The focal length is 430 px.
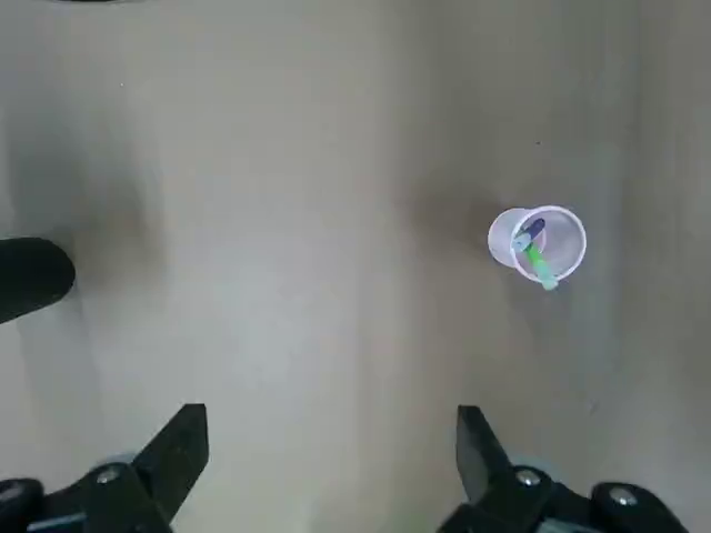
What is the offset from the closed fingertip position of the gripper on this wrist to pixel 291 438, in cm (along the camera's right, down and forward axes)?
(-8.9, 19.4, 48.0)

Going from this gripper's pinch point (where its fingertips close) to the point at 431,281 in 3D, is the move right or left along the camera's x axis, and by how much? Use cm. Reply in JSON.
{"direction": "right", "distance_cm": 11.2}

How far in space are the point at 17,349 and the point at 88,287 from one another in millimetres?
141

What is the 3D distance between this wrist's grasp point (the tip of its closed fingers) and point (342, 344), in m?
0.461

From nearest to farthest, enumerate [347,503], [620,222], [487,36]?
[487,36] < [620,222] < [347,503]

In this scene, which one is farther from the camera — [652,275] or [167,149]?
[652,275]

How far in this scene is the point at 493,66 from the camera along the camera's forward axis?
55.8cm

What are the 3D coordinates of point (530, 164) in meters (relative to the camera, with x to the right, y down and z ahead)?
(0.234, -0.146, 0.580)

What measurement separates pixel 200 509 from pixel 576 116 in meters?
0.783

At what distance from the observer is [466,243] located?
59.6 centimetres

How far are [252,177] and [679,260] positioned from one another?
0.607 metres

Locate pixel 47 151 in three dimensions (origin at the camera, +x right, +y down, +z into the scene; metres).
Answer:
(-0.407, -0.159, 0.561)

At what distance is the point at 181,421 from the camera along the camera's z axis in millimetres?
126

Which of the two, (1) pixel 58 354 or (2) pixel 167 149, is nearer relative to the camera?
(2) pixel 167 149

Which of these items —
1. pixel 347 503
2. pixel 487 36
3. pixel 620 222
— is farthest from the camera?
pixel 347 503

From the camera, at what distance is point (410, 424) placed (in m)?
0.637

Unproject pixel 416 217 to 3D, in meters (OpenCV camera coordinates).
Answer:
(0.080, -0.076, 0.588)

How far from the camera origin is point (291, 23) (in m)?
0.542

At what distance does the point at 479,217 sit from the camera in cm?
59.0

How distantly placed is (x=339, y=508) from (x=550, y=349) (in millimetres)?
398

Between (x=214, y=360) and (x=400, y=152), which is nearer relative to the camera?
(x=400, y=152)

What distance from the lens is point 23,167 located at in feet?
1.848

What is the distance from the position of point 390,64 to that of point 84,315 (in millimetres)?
539

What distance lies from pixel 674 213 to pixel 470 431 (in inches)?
25.20

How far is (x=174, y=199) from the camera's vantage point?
575mm

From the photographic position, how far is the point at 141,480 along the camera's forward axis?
0.340 ft

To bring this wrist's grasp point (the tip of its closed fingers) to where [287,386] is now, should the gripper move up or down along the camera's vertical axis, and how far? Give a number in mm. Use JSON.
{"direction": "down", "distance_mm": 115}
